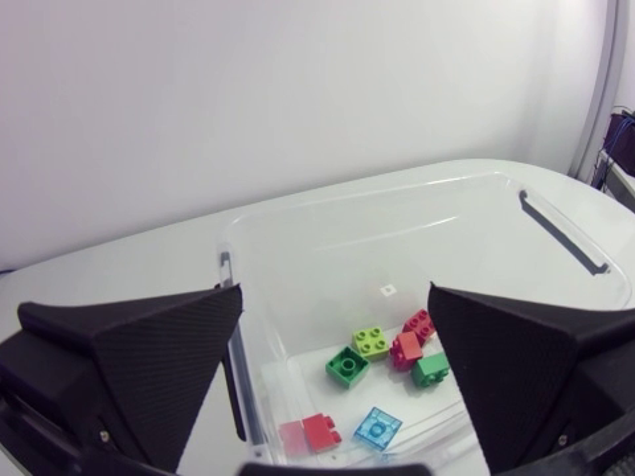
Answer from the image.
Q: Report the depth value at the spot at pixel column 527, row 40. A rough figure will do. Answer in a sentence.
A: The range from the camera to the spot at pixel column 527, row 40 is 21 inches.
Q: How far does the camera sit from the spot at pixel column 136, row 292? A rough figure will do. Answer in a sentence.
A: The distance from the camera to the spot at pixel column 136, row 292 is 15 inches.
Q: How far away from the viewer does the blue brick located at column 377, row 427 sit? A rough figure will do. Answer in a sentence.
A: The image puts the blue brick located at column 377, row 427 at a depth of 9 inches.
Q: Compute the norm of the vector from the green brick located at column 347, row 366 to the dark handle located at column 565, row 239. A rough figure will do. Answer in a sentence.
A: The green brick located at column 347, row 366 and the dark handle located at column 565, row 239 are 10 inches apart.
Q: How far is the spot at pixel column 401, row 349 from where the picture was taken? A rough figure will do. Answer in a sentence.
A: From where the picture was taken, the spot at pixel column 401, row 349 is about 11 inches away.
Q: The dark handle located at column 565, row 239 is further than the spot at pixel column 253, row 423 by how much? A rough figure will do. Answer in a sentence.
A: The dark handle located at column 565, row 239 is more remote from the camera than the spot at pixel column 253, row 423 by 4 inches.
